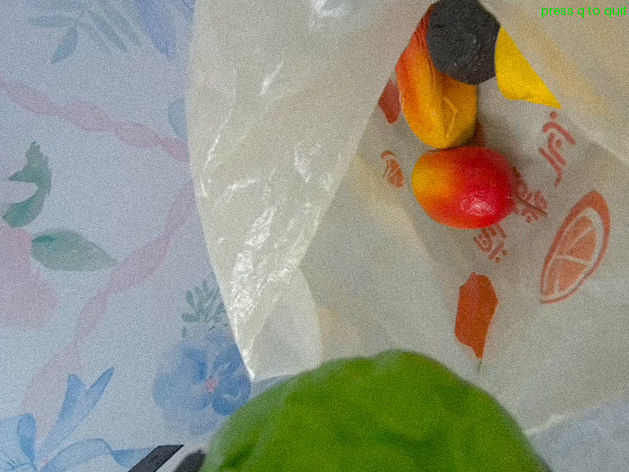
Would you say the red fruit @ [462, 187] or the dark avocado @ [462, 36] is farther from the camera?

red fruit

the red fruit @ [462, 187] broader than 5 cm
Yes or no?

yes

